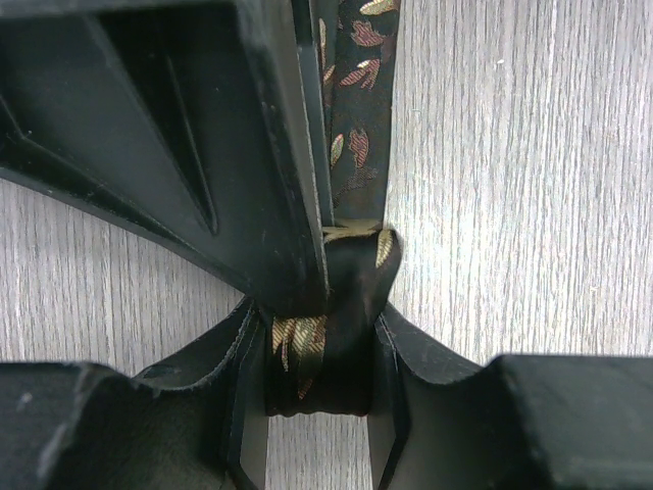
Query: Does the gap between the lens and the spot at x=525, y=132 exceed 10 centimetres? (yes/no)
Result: yes
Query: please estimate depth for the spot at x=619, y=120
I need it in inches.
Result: 5.8 inches.
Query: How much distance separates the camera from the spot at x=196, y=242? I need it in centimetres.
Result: Somewhere near 9.1 centimetres.
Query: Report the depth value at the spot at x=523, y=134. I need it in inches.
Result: Close to 5.8 inches.
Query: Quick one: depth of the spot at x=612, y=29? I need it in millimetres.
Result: 145 millimetres.
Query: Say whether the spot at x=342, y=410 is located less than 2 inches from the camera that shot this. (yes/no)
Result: no
